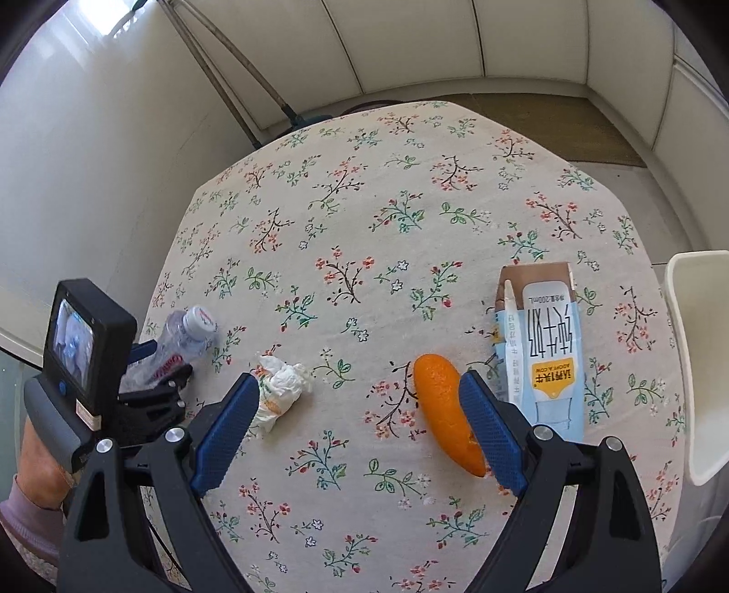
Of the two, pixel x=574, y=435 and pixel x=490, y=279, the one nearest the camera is pixel x=574, y=435.
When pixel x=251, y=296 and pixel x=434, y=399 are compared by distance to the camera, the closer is pixel x=434, y=399.
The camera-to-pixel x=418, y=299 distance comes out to 20.9 cm.
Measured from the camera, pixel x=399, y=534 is 14.2 cm away.
